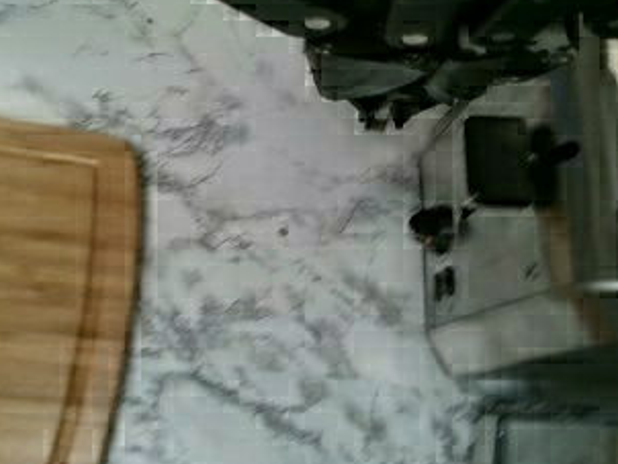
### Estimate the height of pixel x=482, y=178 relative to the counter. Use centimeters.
It's 15.7 cm up.

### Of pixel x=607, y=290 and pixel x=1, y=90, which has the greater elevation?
It's pixel x=607, y=290.

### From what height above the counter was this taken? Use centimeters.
It's 38.9 cm up.

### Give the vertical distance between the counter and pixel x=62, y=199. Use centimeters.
Its height is 1.8 cm.

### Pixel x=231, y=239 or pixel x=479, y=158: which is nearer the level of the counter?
Pixel x=231, y=239 is lower.

